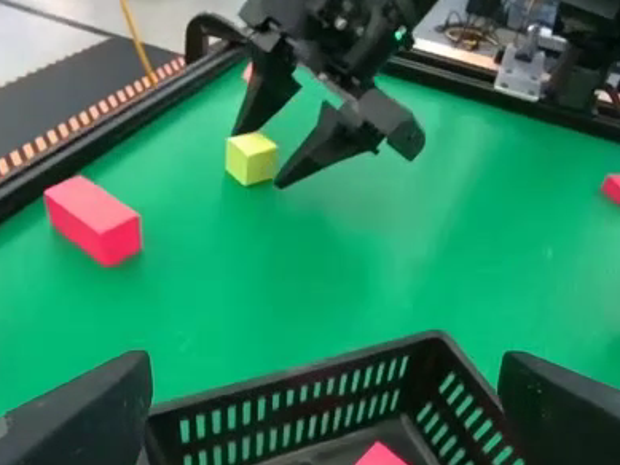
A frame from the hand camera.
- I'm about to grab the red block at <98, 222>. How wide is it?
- 3.9 cm
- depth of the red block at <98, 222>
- 32.5 cm
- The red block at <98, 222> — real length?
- 7.1 cm
